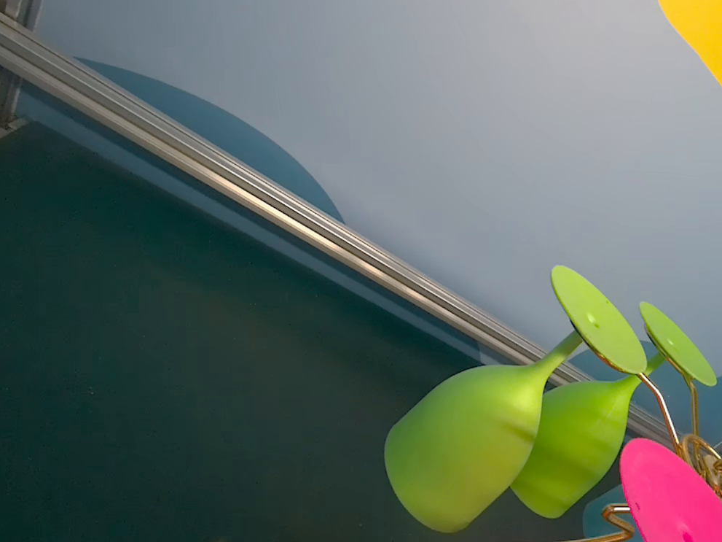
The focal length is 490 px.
Along the camera's viewing axis, the surface at x=406, y=125 is 567 millimeters out.
The segment joining the surface at x=642, y=227 and the surface at x=533, y=146 has a length of 200 millimeters.
Seen from the camera, the surface at x=642, y=227 lies at a depth of 602 millimeters.
Between the surface at x=313, y=400 and the surface at x=468, y=216, the object deeper in the scene is the surface at x=468, y=216.
The surface at x=406, y=125 lies at a distance from the surface at x=468, y=216 of about 136 millimeters.
The surface at x=533, y=146 has a depth from the camera of 560 millimeters.
The z-distance from the camera to the surface at x=515, y=121 is 547 millimeters.
The estimated depth of the surface at x=134, y=219 from the camera is 572 millimeters.
